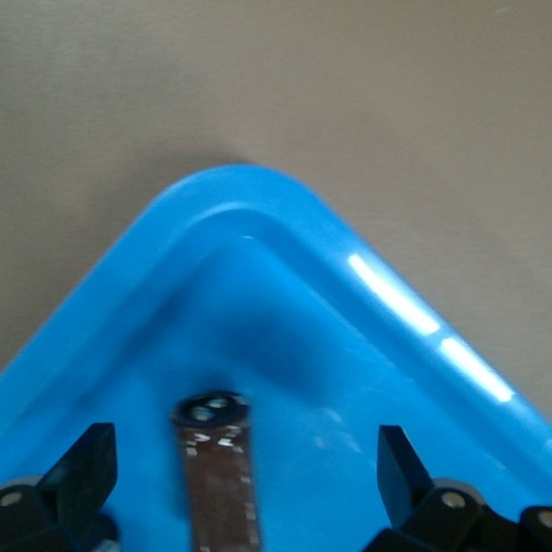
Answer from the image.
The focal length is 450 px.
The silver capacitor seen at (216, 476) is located 0.015 m from the end effector's fingertips.
